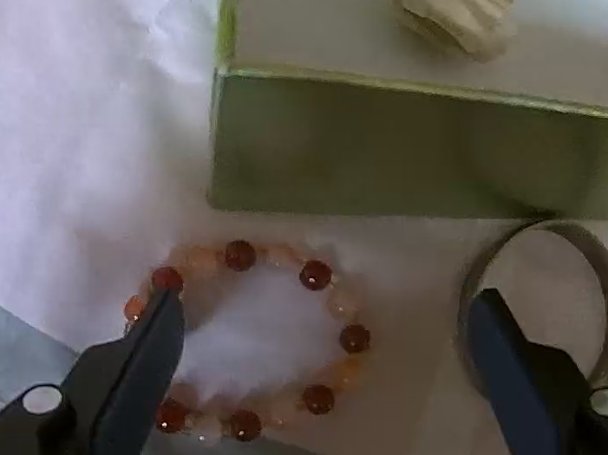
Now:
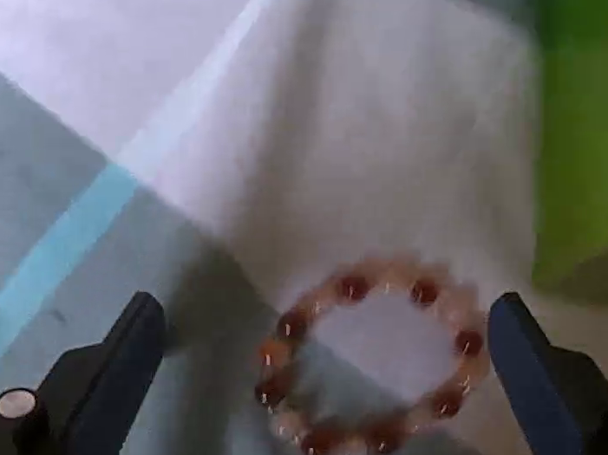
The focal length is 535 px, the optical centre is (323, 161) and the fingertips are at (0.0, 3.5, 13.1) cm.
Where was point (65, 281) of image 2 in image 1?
out of view
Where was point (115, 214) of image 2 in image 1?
out of view
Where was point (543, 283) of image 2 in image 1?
[220, 201]
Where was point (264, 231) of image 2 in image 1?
out of view
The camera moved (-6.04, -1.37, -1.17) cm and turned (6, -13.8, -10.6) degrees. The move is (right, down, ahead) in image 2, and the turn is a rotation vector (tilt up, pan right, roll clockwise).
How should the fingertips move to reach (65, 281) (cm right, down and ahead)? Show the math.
Same point in image 1: out of view, so can't triangulate
Depth: about 14.1 cm
Right of the camera: about -7.6 cm
Down from the camera: about 3.5 cm
From the fingertips = (right, down, depth) - fingertips = (-7.6, 3.5, 14.1) - (0.0, 3.5, 13.1) = (-7.6, 0.0, 1.0) cm
Is that point where the fingertips would close? no
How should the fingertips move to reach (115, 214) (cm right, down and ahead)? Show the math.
Same point in image 1: out of view, so can't triangulate
Depth: about 15.1 cm
Right of the camera: about -6.2 cm
Down from the camera: about 1.6 cm
From the fingertips = (right, down, depth) - fingertips = (-6.2, 1.6, 15.1) - (0.0, 3.5, 13.1) = (-6.2, -1.9, 2.0) cm
Is that point where the fingertips would close? no
